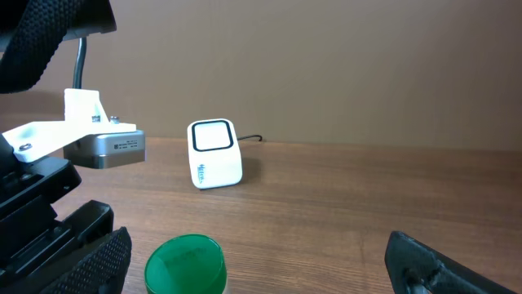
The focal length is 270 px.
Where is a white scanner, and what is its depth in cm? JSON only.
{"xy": [214, 154], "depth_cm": 46.6}
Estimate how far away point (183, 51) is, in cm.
59.6
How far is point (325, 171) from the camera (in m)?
0.522
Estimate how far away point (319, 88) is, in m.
0.581
